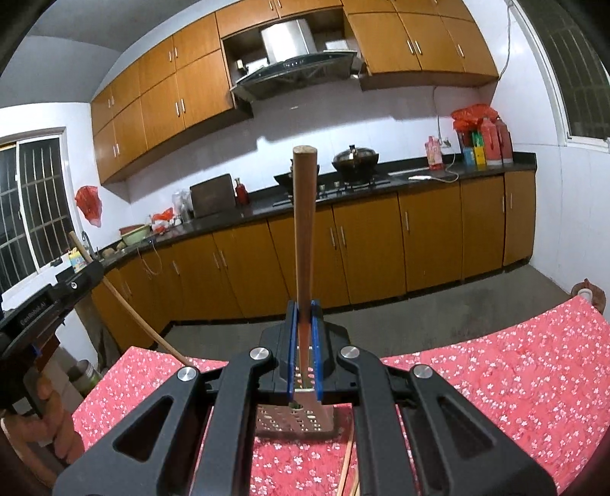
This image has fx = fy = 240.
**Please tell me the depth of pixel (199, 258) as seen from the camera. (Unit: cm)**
147

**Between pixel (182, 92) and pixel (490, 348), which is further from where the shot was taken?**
pixel (182, 92)

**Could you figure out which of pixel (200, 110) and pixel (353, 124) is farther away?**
pixel (353, 124)

